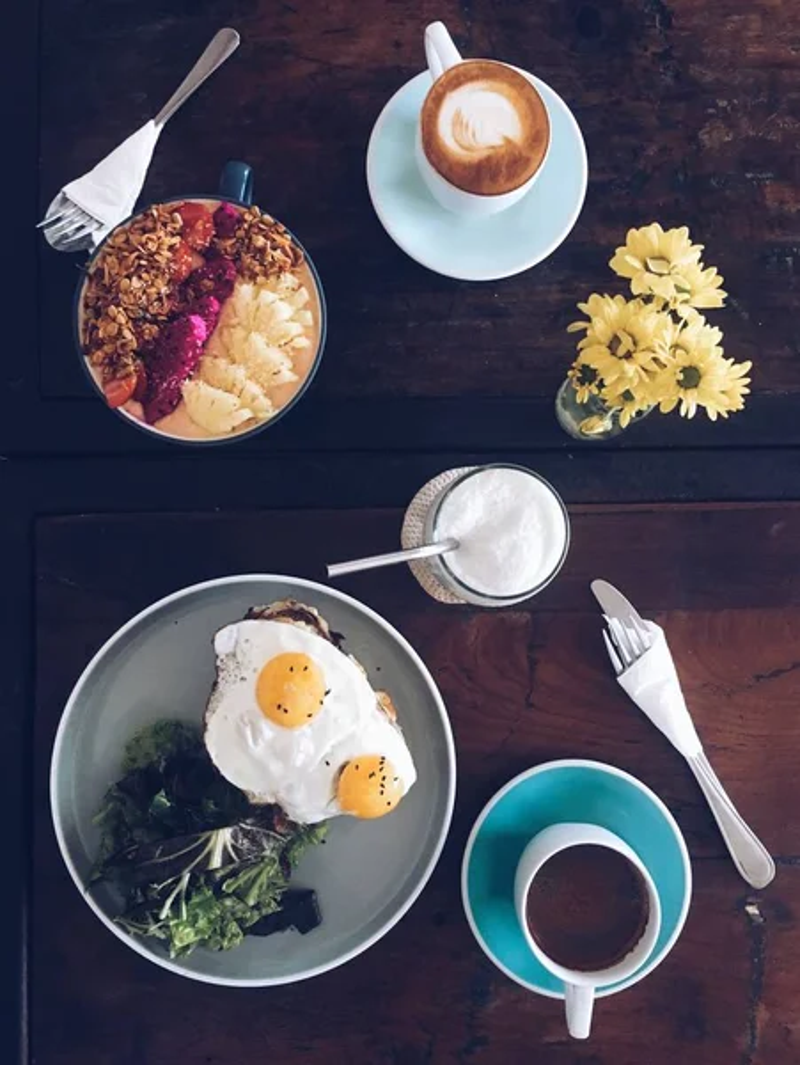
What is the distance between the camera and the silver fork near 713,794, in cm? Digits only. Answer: 108.5
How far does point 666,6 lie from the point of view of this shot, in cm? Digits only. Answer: 113.3
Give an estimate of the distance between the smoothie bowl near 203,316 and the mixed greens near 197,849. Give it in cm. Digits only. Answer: 32.5
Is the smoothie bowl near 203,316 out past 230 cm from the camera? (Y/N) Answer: N.
